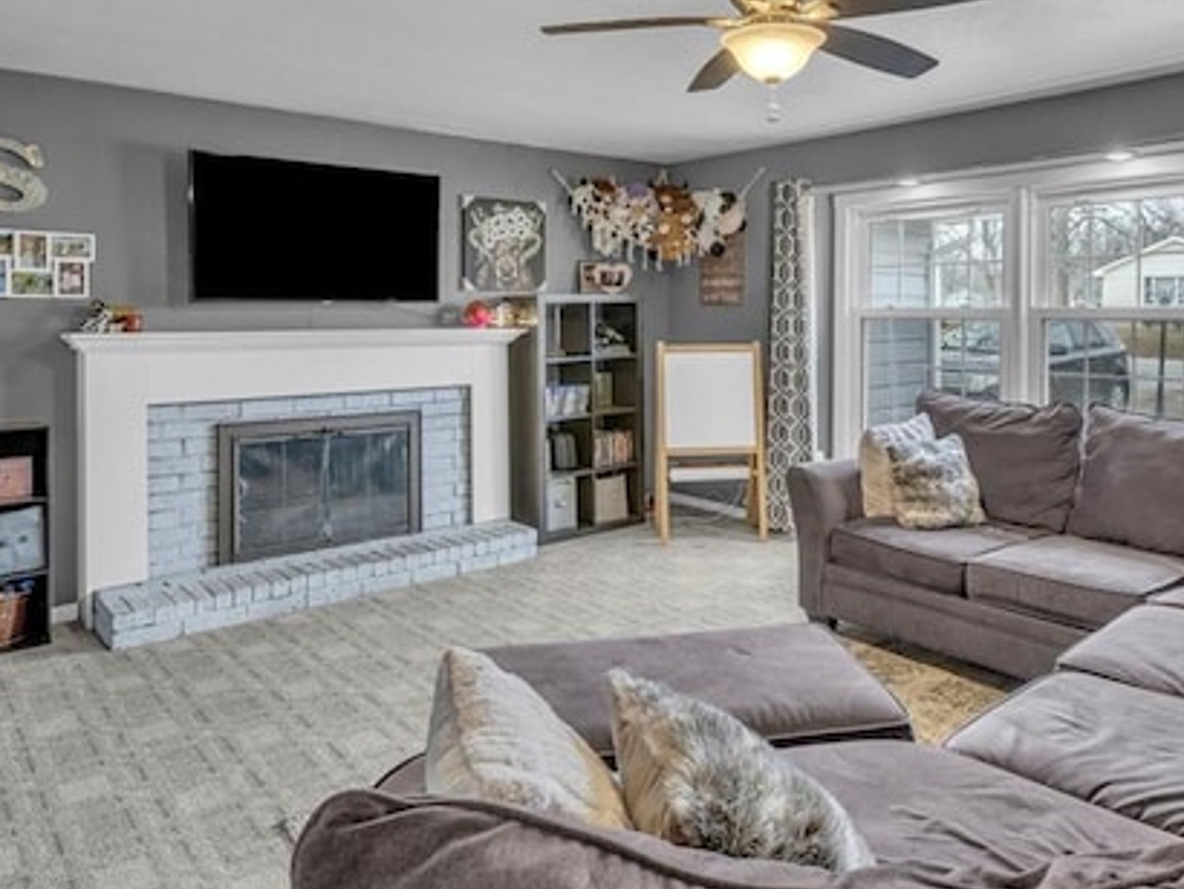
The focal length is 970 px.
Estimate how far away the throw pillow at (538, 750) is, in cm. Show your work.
Edges: (423, 777), (628, 815)
Actual size: about 25.7 cm
Size in the image = sqrt((628 - 423)^2 + (815 - 777)^2) = 208 px
Distance = focal length * actual size / size in the image = 970 * 25.7 / 208 = 119.9 cm
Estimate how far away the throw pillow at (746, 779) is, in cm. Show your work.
Edges: (616, 757), (874, 857)
Actual size: about 34.2 cm
Size in the image = sqrt((874 - 616)^2 + (857 - 757)^2) = 277 px
Distance = focal length * actual size / size in the image = 970 * 34.2 / 277 = 119.8 cm
